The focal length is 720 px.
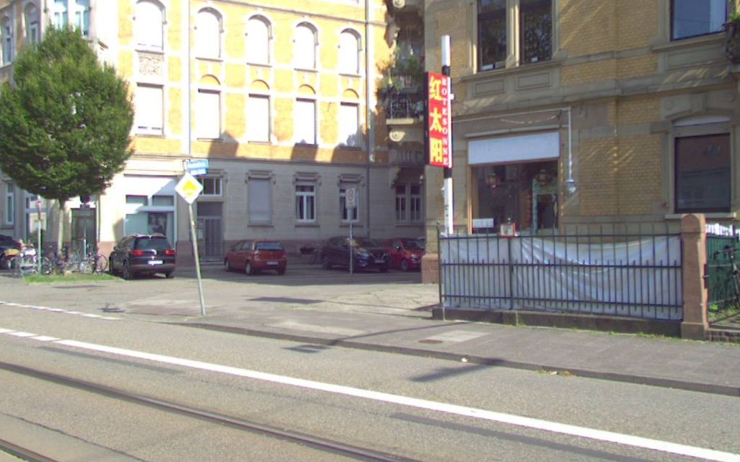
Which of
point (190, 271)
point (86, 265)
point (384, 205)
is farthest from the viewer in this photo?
point (384, 205)

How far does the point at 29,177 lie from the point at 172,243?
9.23 m

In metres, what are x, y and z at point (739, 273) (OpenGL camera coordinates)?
(5.56, -0.62, -11.09)

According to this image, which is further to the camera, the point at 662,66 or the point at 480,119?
the point at 480,119

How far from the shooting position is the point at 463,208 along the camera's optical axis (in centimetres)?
1856

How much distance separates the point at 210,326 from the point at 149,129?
75.1 feet

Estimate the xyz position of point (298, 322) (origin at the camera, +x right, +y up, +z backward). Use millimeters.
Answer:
(-1249, -1547, -12372)

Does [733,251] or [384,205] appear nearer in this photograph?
[733,251]

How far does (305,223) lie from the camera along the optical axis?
36.9m

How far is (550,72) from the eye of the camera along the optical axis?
17198 mm

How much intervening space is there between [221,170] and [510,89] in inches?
774

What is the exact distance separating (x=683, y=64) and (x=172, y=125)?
77.7 feet

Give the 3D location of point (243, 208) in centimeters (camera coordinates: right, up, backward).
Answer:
(-624, 111, -3489)

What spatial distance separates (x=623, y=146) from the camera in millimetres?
16293

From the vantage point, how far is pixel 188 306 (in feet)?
53.2

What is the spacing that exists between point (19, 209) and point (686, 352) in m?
32.3

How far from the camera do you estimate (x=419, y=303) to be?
1521 centimetres

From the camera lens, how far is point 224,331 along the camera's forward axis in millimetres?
11570

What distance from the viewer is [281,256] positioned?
29.2 meters

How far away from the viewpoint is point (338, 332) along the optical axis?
11055 millimetres

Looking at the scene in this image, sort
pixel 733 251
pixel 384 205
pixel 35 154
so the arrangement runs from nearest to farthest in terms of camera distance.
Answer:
pixel 733 251, pixel 35 154, pixel 384 205

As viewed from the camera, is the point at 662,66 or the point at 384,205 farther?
the point at 384,205

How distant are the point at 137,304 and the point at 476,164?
918 centimetres
